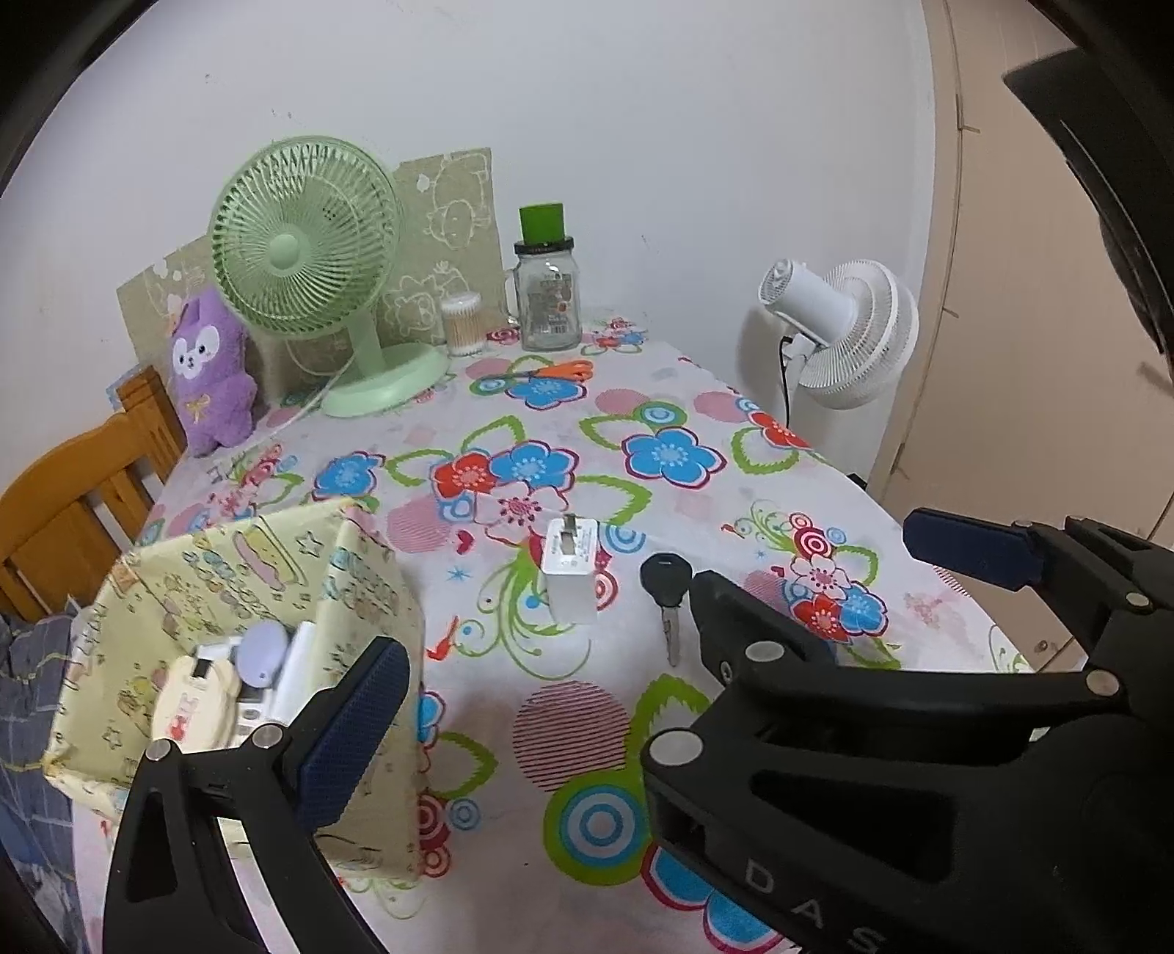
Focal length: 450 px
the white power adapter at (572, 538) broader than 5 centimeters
no
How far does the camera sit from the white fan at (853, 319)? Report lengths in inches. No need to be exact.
About 24 inches.
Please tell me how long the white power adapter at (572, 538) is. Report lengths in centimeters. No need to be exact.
close to 6 centimeters
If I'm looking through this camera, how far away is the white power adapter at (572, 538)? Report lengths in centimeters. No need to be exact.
Maybe 24 centimeters.
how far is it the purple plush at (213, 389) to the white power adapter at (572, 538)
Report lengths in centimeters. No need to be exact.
About 53 centimeters apart.
